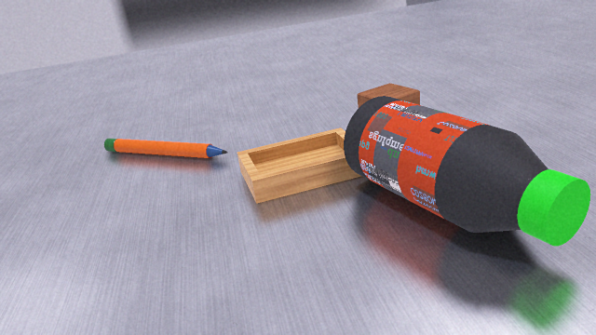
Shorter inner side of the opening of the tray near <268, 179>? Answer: 1.5 in.
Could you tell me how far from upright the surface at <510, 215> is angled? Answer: 9°.
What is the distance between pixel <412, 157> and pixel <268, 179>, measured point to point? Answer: 3.6 in.
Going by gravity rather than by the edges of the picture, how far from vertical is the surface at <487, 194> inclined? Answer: 16°.
